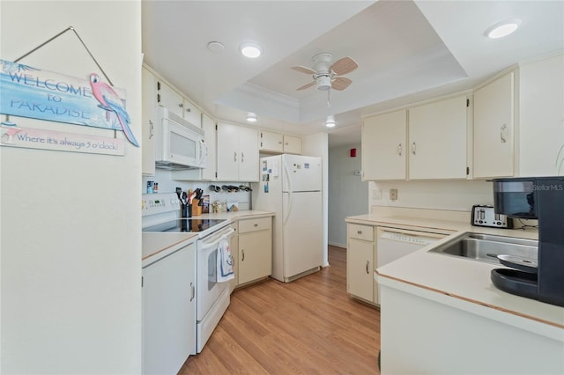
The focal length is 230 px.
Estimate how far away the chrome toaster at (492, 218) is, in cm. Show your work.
Endpoints: (470, 215), (513, 219)
Physical span ≈ 37.3 cm
Apparent span = sqrt((513 - 470)^2 + (219 - 215)^2) = 43 px
Distance = focal length * physical span / apparent span = 230 * 37.3 / 43 = 199.5 cm
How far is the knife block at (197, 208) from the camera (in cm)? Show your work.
Endpoints: (196, 199), (196, 216)
Physical span ≈ 20.5 cm
Apparent span = 216 - 199 = 17 px
Distance = focal length * physical span / apparent span = 230 * 20.5 / 17 = 277.4 cm
